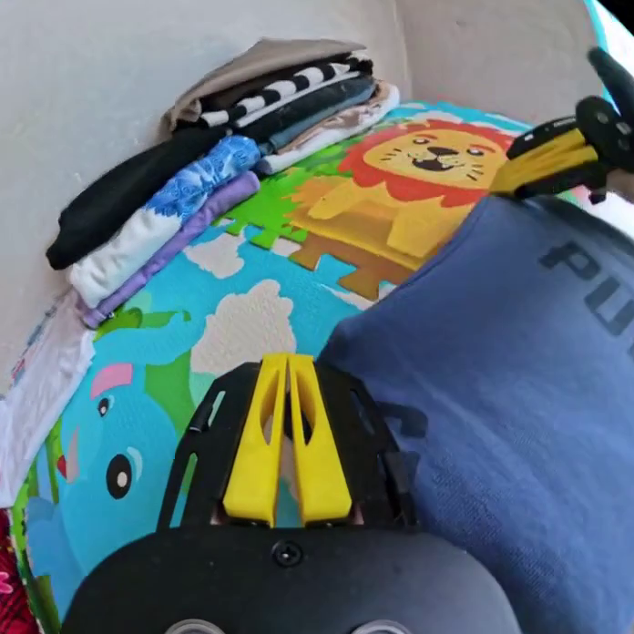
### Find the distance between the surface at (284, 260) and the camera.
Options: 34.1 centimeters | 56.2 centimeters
34.1 centimeters

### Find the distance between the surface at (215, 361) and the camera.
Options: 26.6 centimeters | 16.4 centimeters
26.6 centimeters

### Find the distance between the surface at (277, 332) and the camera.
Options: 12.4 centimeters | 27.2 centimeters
27.2 centimeters

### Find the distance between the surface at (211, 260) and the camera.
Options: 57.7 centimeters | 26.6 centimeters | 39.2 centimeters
39.2 centimeters

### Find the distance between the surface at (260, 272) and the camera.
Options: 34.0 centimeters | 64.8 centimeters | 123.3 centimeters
34.0 centimeters

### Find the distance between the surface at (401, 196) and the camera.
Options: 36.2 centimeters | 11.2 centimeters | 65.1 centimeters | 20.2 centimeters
36.2 centimeters

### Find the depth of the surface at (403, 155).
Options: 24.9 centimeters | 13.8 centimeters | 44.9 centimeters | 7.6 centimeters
44.9 centimeters

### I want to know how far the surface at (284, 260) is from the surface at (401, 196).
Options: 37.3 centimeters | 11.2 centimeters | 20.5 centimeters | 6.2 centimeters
20.5 centimeters

